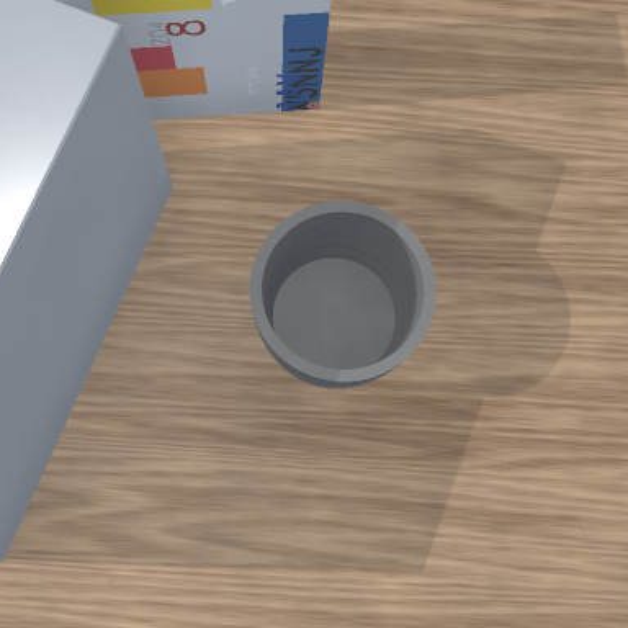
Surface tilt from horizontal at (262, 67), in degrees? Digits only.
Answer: 90
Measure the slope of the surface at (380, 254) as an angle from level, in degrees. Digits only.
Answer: 84
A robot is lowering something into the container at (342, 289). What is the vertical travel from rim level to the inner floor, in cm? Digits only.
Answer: 5
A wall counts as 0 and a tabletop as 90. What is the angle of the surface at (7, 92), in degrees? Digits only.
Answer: 90
